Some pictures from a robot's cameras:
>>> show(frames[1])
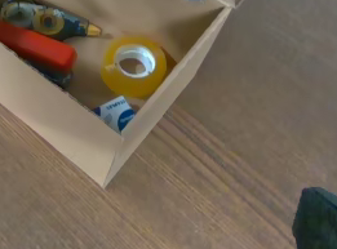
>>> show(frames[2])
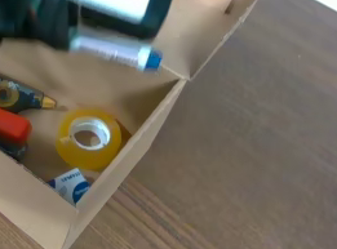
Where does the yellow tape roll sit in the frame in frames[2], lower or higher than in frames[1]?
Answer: lower
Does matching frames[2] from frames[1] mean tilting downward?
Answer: no
